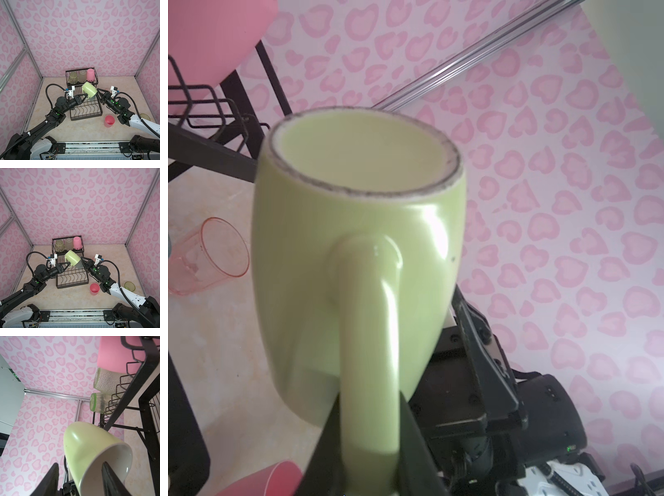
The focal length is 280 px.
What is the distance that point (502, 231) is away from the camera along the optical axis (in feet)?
2.520

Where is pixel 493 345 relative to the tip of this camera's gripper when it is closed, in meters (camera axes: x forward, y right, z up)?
(0.123, 0.071, -0.016)

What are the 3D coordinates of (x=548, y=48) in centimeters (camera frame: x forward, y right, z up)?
(78.8, 33.2, 48.2)

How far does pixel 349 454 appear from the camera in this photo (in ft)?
0.199

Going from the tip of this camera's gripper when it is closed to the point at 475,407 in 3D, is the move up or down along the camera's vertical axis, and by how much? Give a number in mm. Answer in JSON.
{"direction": "down", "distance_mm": 45}

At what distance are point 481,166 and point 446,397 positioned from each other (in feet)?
2.209

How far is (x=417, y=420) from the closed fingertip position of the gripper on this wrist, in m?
0.111

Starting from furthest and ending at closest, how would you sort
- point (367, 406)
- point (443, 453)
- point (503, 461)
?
point (503, 461), point (443, 453), point (367, 406)

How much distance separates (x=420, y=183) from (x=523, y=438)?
25.5cm

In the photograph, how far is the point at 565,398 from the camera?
26.2cm

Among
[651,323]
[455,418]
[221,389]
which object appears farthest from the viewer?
[651,323]

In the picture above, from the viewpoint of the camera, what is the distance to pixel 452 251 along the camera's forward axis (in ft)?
0.271

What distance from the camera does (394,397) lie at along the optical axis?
0.063 meters

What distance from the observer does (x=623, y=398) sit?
72.1cm

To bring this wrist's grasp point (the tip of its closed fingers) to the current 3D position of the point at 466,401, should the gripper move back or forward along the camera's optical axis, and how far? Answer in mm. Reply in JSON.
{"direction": "forward", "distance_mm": 99}

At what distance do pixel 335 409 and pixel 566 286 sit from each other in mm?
778

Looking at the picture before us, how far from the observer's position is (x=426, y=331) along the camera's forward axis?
9.0cm

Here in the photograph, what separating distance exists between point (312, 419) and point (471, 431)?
0.398 feet

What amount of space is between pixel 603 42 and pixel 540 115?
0.726ft

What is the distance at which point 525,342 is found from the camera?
746 mm

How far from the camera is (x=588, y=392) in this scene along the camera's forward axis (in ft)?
2.384

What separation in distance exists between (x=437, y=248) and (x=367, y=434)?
4.4 centimetres

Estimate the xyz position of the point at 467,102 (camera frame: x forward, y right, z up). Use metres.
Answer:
(0.792, 0.130, 0.371)

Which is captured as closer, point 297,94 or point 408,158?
point 408,158

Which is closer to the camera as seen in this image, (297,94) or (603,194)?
(297,94)

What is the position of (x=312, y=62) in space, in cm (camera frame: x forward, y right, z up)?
(55.3, -21.9, 36.4)

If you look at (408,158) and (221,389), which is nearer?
(408,158)
